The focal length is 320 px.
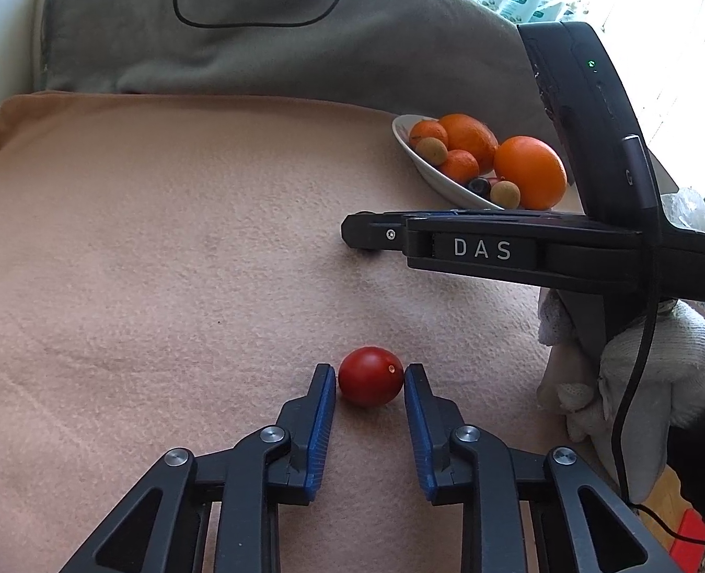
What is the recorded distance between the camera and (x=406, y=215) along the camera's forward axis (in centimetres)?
15.1

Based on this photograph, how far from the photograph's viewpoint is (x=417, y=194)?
25.7 centimetres

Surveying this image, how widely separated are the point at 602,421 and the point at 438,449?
0.108 metres

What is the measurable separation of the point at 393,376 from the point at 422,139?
0.220 metres

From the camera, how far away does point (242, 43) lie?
0.230 m

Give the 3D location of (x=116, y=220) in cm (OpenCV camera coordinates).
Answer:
(-14.1, -3.9, 15.1)

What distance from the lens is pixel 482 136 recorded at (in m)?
0.265

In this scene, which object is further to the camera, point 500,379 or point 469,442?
point 500,379

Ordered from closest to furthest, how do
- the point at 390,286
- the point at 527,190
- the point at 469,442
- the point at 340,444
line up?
1. the point at 469,442
2. the point at 340,444
3. the point at 390,286
4. the point at 527,190

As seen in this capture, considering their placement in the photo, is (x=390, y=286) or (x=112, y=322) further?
(x=390, y=286)

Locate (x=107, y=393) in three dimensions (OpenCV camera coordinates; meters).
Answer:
(-0.098, 0.042, 0.095)

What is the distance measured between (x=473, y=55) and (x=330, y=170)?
0.234 meters

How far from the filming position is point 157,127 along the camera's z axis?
0.221 m

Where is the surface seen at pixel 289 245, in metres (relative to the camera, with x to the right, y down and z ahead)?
(-0.036, -0.023, 0.178)

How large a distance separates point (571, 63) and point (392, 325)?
0.141 metres

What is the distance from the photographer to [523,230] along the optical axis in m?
0.087

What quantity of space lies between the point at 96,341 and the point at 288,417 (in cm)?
9.6

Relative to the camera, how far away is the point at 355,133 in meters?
0.296

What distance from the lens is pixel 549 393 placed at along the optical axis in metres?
0.129

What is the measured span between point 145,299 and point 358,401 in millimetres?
107

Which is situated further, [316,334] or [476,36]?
[476,36]

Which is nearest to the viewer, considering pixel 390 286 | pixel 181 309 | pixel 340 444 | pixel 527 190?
pixel 340 444

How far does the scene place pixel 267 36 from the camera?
230mm
